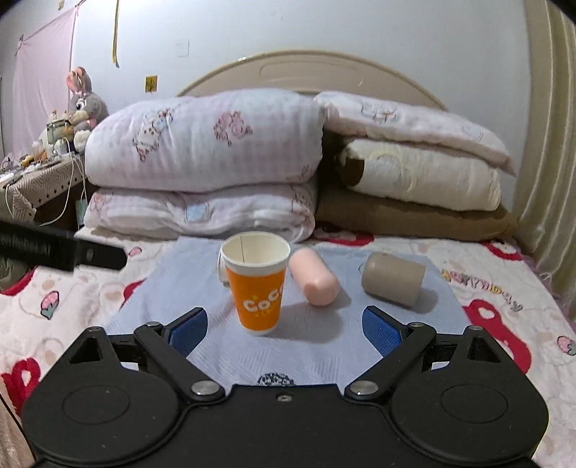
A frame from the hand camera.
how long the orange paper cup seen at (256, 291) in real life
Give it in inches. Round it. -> It's 5 inches long.
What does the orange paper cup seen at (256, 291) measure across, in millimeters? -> That'd be about 72 millimeters.
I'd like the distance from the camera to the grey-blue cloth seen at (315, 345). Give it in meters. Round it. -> Looks like 0.37 meters.
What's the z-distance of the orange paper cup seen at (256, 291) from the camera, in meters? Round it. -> Approximately 0.33 meters.
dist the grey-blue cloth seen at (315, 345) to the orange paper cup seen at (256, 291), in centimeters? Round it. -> It's about 12 centimeters.
